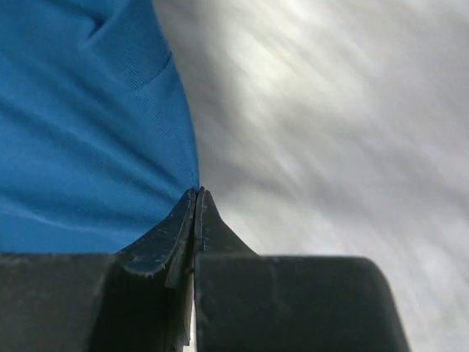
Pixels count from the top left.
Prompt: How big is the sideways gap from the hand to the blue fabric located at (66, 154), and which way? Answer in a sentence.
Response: That's 6.8 centimetres to the left.

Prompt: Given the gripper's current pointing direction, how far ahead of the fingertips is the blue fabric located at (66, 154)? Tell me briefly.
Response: Around 2.7 centimetres to go.

